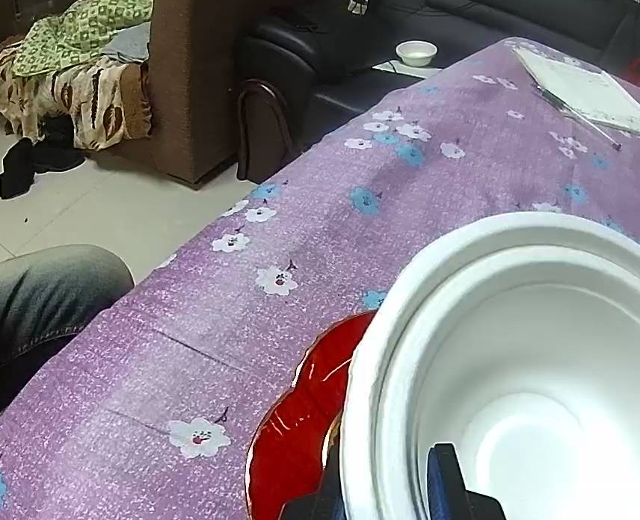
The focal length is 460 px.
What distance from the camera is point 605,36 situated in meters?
1.134

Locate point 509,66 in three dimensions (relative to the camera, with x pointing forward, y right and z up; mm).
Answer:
(517, 228, 257)

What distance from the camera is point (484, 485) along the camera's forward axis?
0.414 ft

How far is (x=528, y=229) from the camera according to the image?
0.408 ft

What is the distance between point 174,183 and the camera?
1513 mm

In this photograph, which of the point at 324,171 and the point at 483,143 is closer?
the point at 324,171

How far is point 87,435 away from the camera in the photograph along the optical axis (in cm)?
17.1

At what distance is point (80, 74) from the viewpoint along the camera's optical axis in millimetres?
1395

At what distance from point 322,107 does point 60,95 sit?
1.061m

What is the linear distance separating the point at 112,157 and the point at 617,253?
1.802m

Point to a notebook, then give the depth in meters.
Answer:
[592, 93], 0.514 meters

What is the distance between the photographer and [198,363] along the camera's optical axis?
20.1 centimetres

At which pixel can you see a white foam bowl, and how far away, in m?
(562,388), 0.139 m

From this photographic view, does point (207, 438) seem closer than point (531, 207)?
Yes

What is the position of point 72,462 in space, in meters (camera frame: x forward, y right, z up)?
(0.161, -0.109, -0.079)

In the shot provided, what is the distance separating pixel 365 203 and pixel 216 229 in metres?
0.093

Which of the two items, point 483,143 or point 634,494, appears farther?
point 483,143

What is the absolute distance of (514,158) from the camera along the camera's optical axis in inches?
13.97

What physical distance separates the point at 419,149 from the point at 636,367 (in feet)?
0.801
